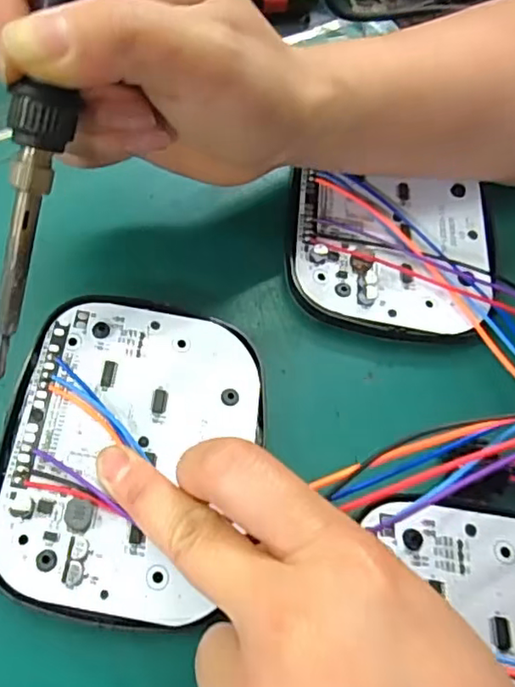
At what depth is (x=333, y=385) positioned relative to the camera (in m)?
0.240

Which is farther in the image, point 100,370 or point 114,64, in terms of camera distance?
point 100,370

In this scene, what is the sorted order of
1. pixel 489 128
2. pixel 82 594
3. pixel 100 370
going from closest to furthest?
pixel 82 594
pixel 100 370
pixel 489 128

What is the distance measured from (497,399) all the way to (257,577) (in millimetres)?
139

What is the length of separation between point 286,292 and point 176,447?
8.3 centimetres

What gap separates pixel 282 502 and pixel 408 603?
3.5 cm

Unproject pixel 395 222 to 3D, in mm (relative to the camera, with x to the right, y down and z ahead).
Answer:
(59, -55, 269)

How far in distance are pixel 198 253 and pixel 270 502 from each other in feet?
0.409

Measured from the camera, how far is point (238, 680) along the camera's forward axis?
142 mm

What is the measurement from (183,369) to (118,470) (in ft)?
0.151

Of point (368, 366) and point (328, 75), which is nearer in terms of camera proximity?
point (328, 75)

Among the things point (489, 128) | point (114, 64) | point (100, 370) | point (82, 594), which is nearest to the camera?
point (114, 64)

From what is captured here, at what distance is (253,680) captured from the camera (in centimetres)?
13.8

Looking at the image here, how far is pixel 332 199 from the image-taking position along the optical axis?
0.881ft

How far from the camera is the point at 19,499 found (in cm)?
19.2

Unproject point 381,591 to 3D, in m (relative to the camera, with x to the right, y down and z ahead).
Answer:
(0.026, 0.055, 0.149)

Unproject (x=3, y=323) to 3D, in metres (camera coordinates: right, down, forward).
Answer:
(-0.078, -0.006, 0.170)

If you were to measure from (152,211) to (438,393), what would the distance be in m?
0.139

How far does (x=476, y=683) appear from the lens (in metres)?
0.150

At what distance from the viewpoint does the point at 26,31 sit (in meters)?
0.132

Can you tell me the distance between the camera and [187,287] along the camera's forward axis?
0.797ft

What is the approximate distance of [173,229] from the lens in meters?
0.254

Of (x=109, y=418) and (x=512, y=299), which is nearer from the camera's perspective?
(x=109, y=418)
